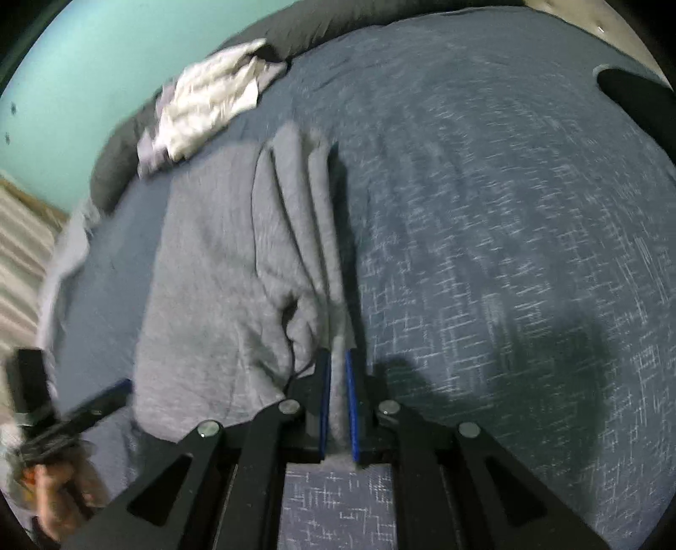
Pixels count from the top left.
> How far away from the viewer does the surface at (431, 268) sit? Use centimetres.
around 16 cm
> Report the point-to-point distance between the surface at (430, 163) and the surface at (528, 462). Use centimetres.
around 23 cm
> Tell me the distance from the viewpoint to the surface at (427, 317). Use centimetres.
around 15 cm
